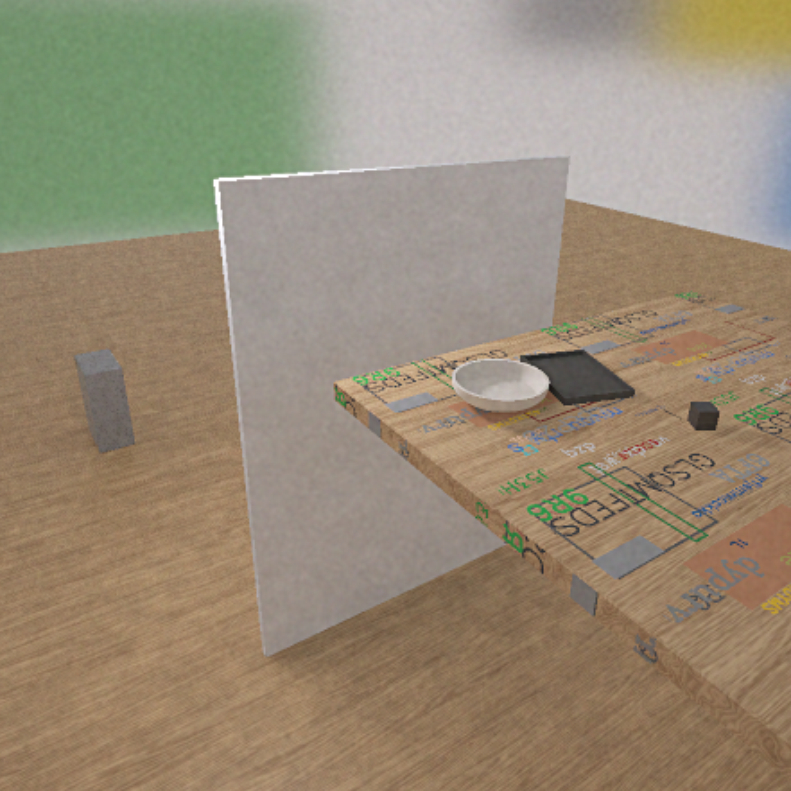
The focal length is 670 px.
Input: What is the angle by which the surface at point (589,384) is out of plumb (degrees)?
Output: Around 86 deg.
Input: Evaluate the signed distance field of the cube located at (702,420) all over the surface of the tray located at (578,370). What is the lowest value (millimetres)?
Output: Around 76 millimeters.
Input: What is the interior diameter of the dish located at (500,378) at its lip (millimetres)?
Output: Around 113 millimeters.
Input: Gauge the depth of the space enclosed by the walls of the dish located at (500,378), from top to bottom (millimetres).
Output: Around 20 millimeters.
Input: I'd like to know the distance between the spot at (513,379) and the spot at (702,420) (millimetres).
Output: Around 236 millimeters.
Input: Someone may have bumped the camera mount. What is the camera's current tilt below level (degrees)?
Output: Around 27 deg.
